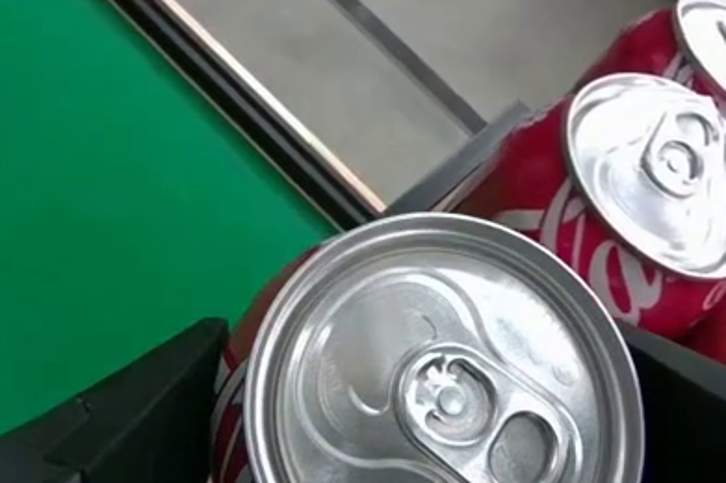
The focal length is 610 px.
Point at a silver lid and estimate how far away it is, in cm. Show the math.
Location: (446, 400)
Edges: (246, 399), (639, 399)
Apparent size = 639 − 246 = 393 px
True size ≈ 5.4 cm
Distance = focal length × true size / apparent size = 610 × 5.4 / 393 = 8.4 cm
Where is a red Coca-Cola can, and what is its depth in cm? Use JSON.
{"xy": [710, 43], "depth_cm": 17.0}
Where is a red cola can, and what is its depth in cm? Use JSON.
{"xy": [619, 177], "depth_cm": 12.9}
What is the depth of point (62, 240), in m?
0.359
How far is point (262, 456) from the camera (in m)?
0.073
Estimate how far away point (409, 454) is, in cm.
7.5
